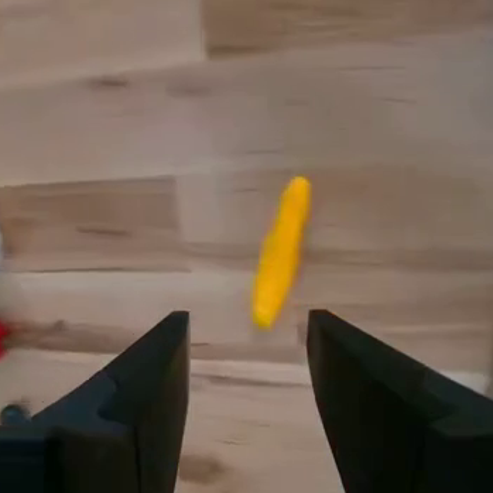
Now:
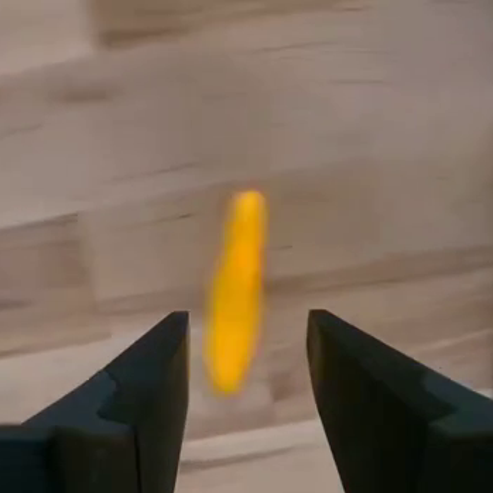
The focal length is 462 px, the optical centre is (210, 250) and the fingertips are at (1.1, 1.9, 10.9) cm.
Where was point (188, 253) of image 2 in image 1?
[253, 218]
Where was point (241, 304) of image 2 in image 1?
[283, 266]
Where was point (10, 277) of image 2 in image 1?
[123, 214]
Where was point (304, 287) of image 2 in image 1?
[340, 259]
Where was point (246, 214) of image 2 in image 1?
[295, 196]
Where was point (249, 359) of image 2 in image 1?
[282, 306]
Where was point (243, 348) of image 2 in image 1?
[279, 299]
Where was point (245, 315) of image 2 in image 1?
[285, 275]
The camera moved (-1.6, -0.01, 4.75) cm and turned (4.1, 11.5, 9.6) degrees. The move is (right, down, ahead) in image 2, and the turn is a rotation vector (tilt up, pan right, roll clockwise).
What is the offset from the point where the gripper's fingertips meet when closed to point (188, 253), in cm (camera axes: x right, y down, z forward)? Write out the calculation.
In image 1: (253, 218)
Lens distortion: small
Without the rotation = (253, 218) rotated by (-4.1, -11.5, -9.6) degrees = (157, 252)
Parallax in x = 157 - 188 = -31 px
Pixels from centre = 157 - 210 = -53 px
Depth = (focal length × move right - pixels from centre × move ahead) / parallax = (462 × (-1.6) - (-53) × 4.75) / (-31) = (-739.2 - (-251.75)) / (-31) = -487.45 / (-31) = 15.7 cm
Right of the camera = (x - centre x) × depth / focal length = (188 - 210) × 15.7 / 462 = -0.7 cm
Down from the camera = (y - centre y) × depth / focal length = (253 - 250) × 15.7 / 462 = 0.1 cm
Offset = (right, down, depth) - fingertips = (-0.7, 0.1, 15.7) - (1.1, 1.9, 10.9) = (-1.8, -1.8, 4.8) cm
Is that point where the fingertips would close? no
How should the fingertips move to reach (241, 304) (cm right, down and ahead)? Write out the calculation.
In image 1: (283, 266)
Lens distortion: small
Without the rotation = (283, 266) rotated by (-4.1, -11.5, -9.6) degrees = (195, 294)
Parallax in x = 195 - 241 = -46 px
Pixels from centre = 195 - 210 = -15 px
Depth = (focal length × move right - pixels from centre × move ahead) / parallax = (462 × (-1.6) - (-15) × 4.75) / (-46) = (-739.2 - (-71.25)) / (-46) = -667.95 / (-46) = 14.5 cm
Right of the camera = (x - centre x) × depth / focal length = (241 - 210) × 14.5 / 462 = 1.0 cm
Down from the camera = (y - centre y) × depth / focal length = (304 - 250) × 14.5 / 462 = 1.7 cm
Offset = (right, down, depth) - fingertips = (1.0, 1.7, 14.5) - (1.1, 1.9, 10.9) = (-0.1, -0.2, 3.6) cm
Is that point where the fingertips would close? no
